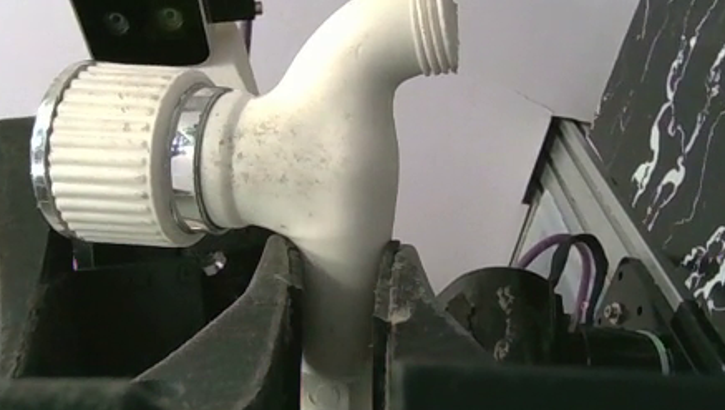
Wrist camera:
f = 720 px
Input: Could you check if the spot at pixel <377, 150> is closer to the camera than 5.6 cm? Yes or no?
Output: No.
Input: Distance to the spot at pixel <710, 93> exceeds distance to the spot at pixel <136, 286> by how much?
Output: About 19.8 cm.
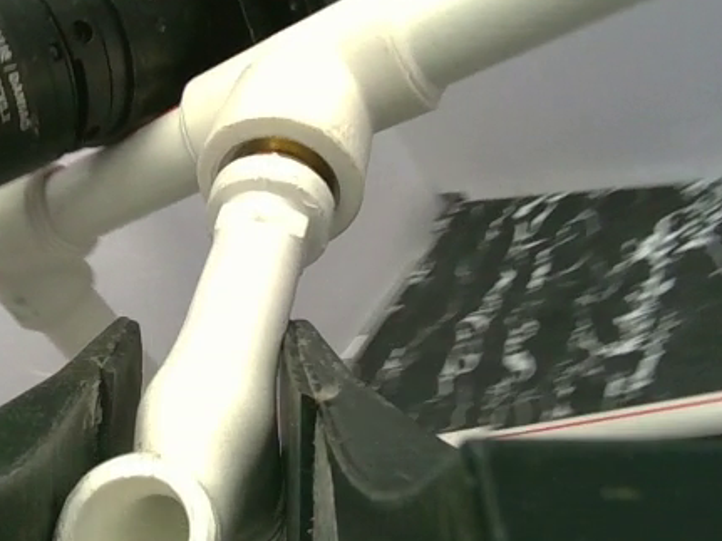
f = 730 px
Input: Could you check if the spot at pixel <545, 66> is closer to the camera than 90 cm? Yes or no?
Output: Yes.
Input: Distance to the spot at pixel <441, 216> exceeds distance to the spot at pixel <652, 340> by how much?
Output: About 28.9 cm.
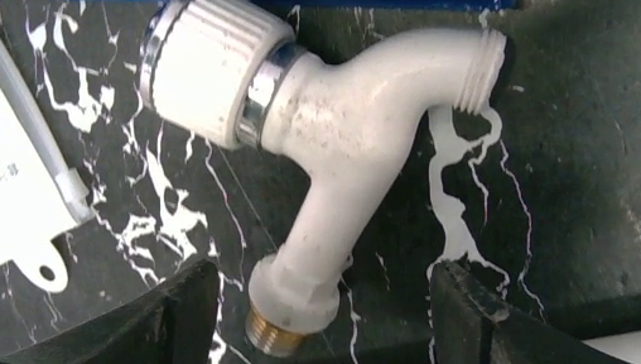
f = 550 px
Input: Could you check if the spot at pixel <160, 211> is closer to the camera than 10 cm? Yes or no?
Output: No.
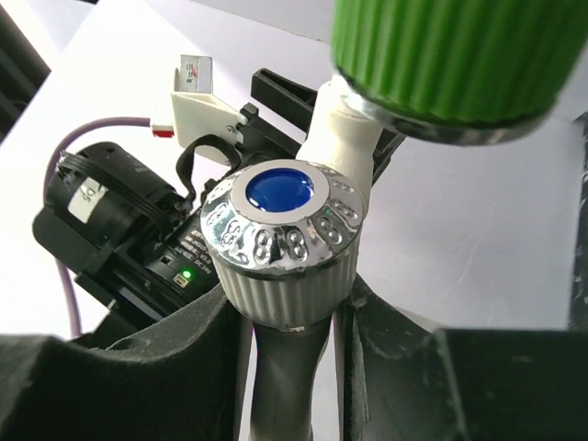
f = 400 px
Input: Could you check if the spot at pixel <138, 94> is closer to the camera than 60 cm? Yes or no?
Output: No.
